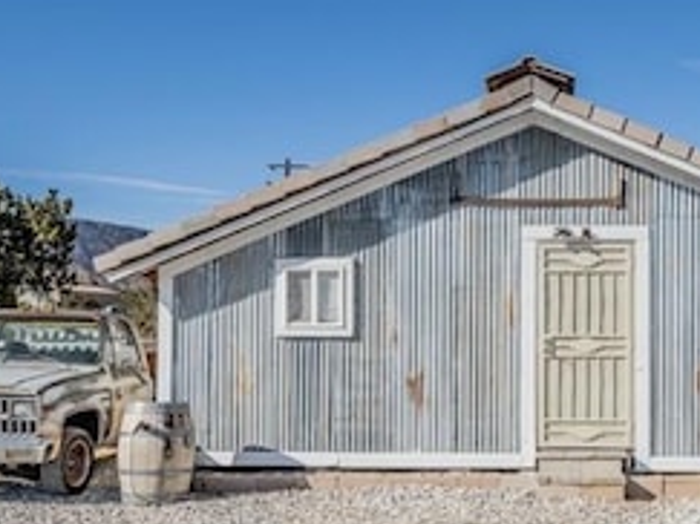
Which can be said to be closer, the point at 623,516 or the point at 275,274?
the point at 623,516

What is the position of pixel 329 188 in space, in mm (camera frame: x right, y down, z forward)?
(-183, -795, 11754)

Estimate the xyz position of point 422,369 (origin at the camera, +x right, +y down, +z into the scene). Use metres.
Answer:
(0.81, 1.20, 11.58)

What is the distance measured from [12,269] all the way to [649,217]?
1161 centimetres

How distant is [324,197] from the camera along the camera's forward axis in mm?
11815

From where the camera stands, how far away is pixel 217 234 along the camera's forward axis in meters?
11.9

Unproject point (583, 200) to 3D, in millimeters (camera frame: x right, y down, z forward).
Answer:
(2590, -688, 11446)

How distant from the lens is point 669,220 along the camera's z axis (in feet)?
36.9

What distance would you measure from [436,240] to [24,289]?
9.72 m

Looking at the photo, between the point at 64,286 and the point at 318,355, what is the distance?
9.18 meters

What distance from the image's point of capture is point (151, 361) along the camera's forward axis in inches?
582

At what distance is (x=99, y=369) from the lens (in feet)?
40.4

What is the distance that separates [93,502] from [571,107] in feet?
21.3

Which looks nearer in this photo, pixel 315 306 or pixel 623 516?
pixel 623 516

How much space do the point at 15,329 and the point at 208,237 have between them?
274cm

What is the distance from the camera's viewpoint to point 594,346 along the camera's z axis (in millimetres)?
11263

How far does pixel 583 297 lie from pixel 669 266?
39.9 inches

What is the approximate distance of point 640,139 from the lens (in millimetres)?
11108

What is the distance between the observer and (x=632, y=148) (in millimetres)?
11240

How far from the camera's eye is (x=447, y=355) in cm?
1156
